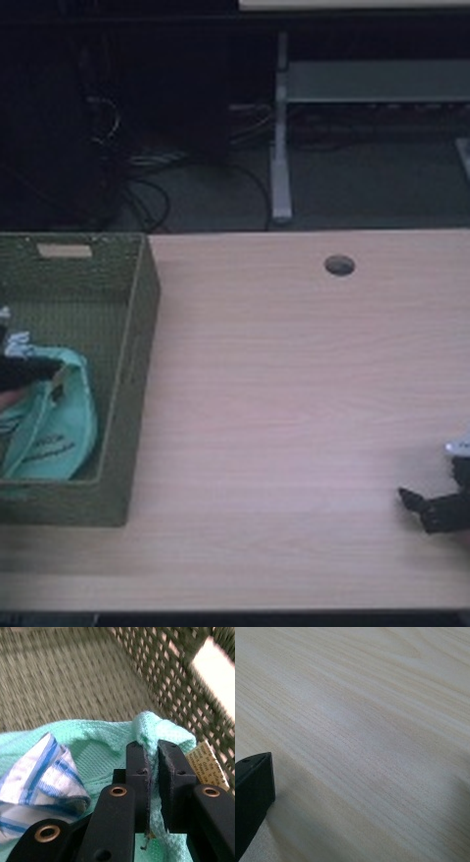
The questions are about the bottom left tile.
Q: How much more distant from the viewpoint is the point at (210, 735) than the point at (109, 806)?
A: approx. 116 mm
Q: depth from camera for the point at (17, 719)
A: approx. 198 mm
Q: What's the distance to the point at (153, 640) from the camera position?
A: approx. 205 mm
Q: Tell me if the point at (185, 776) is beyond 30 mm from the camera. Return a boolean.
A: true
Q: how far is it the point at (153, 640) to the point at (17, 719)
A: approx. 149 mm
